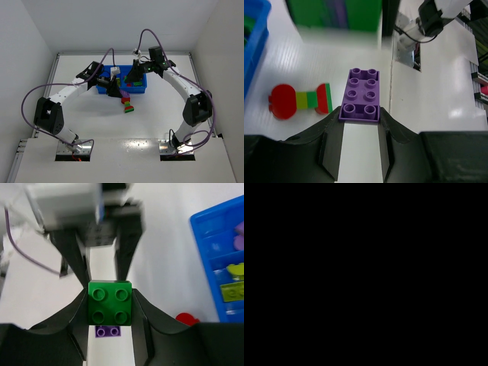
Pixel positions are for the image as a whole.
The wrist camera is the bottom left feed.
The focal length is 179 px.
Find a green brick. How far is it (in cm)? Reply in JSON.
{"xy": [110, 304], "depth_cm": 12.8}
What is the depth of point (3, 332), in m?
0.034
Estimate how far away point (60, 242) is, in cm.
15.8
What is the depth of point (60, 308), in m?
0.558
